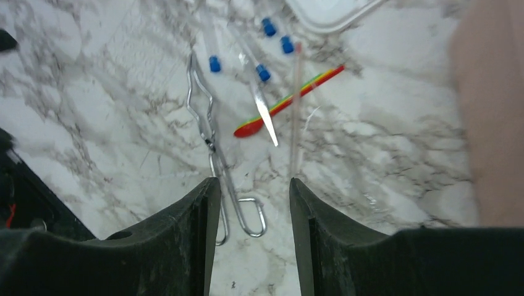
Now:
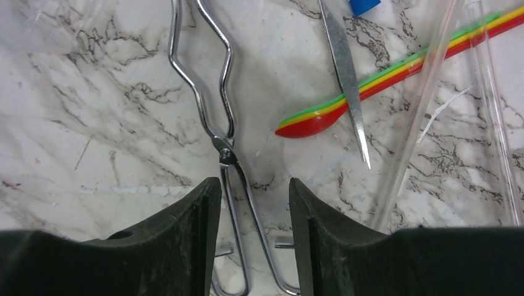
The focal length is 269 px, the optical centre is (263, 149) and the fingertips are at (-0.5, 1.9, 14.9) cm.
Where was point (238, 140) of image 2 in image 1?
[218, 142]
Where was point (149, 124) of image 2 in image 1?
[178, 139]
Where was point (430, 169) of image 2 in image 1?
[313, 147]
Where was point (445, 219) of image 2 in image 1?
[329, 176]
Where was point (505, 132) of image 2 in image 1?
[343, 124]
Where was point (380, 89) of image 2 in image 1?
[278, 110]
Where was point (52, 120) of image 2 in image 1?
[134, 142]
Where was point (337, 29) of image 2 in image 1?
[255, 87]
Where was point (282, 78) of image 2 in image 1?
[236, 111]
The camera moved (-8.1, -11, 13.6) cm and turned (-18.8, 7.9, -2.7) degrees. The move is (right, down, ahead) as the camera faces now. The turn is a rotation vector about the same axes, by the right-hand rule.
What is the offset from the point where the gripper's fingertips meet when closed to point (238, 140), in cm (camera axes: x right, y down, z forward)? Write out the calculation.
Same point in image 1: (218, 142)
Lens distortion: small
With the camera's turn undone = (218, 142) rotated by (18.8, -7.9, 2.7) degrees = (177, 44)
Disparity in y = 44 - 140 = -96 px
Pixels from centre = 44 - 149 = -105 px
Depth = (focal length * move down - pixels from centre * move ahead) / disparity = (269 * (-11) - (-105) * 13.6) / (-96) = (-2959 - (-1428)) / (-96) = -1531 / (-96) = 15.9 cm
Right of the camera = (x - centre x) * depth / focal length = (238 - 263) * 15.9 / 269 = -1.5 cm
Down from the camera = (y - centre y) * depth / focal length = (140 - 149) * 15.9 / 269 = -0.5 cm
Offset = (right, down, depth) - fingertips = (-1.5, -0.5, 15.9) - (-0.5, 1.9, 14.9) = (-1.0, -2.4, 1.0) cm
Between the fingers? no
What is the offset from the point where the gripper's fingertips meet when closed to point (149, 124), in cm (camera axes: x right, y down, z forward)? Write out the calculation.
Same point in image 1: (178, 139)
Lens distortion: small
With the camera's turn undone = (178, 139) rotated by (18.8, -7.9, 2.7) degrees = (129, 37)
Disparity in y = 37 - 124 = -87 px
Pixels from centre = 37 - 149 = -112 px
Depth = (focal length * move down - pixels from centre * move ahead) / disparity = (269 * (-11) - (-112) * 13.6) / (-87) = (-2959 - (-1523.2)) / (-87) = -1435.8 / (-87) = 16.5 cm
Right of the camera = (x - centre x) * depth / focal length = (149 - 263) * 16.5 / 269 = -7.0 cm
Down from the camera = (y - centre y) * depth / focal length = (124 - 149) * 16.5 / 269 = -1.5 cm
Offset = (right, down, depth) - fingertips = (-7.0, -1.5, 16.5) - (-0.5, 1.9, 14.9) = (-6.5, -3.4, 1.6) cm
Between the fingers? no
